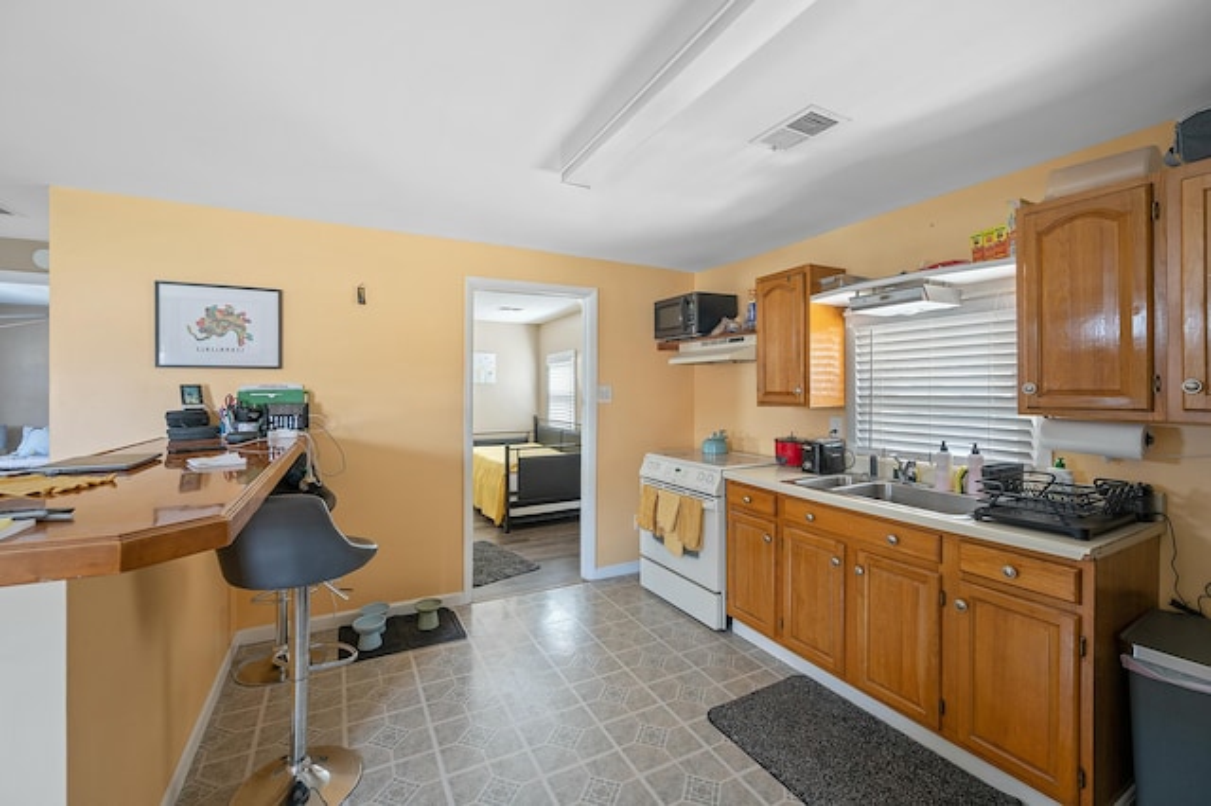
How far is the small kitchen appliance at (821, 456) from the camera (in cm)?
300.6
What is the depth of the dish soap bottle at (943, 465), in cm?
253.6
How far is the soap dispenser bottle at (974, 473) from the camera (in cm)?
239.8
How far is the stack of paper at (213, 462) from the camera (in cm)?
169.0
